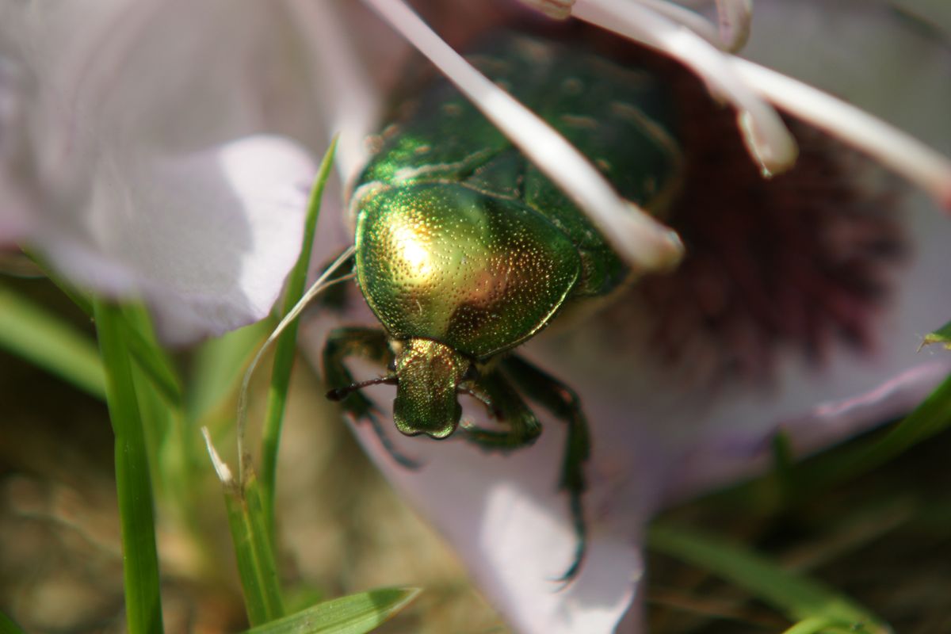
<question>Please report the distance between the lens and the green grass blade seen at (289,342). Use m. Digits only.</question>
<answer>0.056</answer>
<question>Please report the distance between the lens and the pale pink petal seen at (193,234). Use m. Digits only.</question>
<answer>0.054</answer>
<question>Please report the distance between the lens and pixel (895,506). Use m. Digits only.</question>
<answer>0.069</answer>
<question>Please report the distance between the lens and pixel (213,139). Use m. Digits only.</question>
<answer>0.061</answer>
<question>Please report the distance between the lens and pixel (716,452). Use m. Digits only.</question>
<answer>0.063</answer>
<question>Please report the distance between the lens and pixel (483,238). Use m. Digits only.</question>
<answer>0.054</answer>
